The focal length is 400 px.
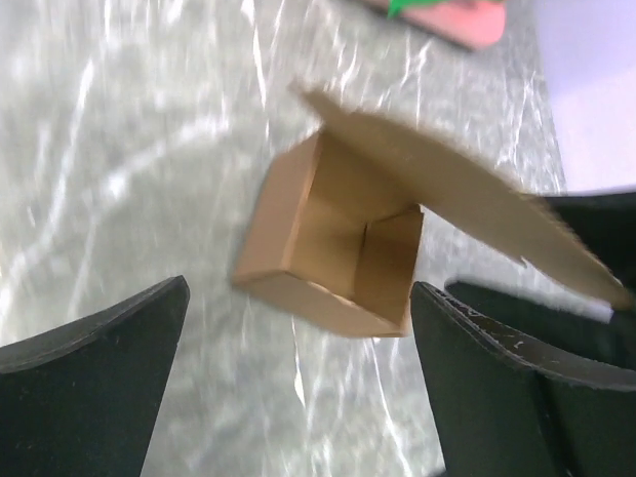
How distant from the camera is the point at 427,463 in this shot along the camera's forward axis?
0.363 m

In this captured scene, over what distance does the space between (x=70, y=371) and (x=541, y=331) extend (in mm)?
179

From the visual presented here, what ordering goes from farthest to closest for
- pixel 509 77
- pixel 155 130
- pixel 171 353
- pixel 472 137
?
1. pixel 509 77
2. pixel 472 137
3. pixel 155 130
4. pixel 171 353

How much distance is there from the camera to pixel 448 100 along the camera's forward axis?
491mm

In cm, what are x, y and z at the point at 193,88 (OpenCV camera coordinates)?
(-8.7, -10.5, 27.9)

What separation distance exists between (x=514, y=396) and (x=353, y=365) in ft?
0.871

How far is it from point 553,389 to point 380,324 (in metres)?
0.205

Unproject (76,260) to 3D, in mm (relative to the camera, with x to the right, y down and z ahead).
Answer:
(-133, 12, 217)

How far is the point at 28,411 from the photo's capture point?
2.68 inches

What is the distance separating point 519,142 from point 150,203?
549 millimetres

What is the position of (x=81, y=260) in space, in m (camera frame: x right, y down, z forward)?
(-0.131, 0.012, 0.219)

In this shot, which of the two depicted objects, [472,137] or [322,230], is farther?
[472,137]

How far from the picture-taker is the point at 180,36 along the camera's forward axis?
279 mm

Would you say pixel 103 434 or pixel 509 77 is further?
pixel 509 77

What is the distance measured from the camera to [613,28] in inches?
26.23

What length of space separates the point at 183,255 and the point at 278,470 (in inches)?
6.29

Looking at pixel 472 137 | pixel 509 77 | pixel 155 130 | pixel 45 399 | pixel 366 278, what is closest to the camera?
pixel 45 399

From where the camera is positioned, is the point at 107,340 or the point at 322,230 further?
the point at 322,230

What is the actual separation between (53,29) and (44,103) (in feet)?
0.154

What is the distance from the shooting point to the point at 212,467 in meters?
0.244

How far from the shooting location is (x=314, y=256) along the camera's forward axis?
31.8 centimetres

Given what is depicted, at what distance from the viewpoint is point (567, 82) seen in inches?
28.37

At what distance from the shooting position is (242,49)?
1.020ft
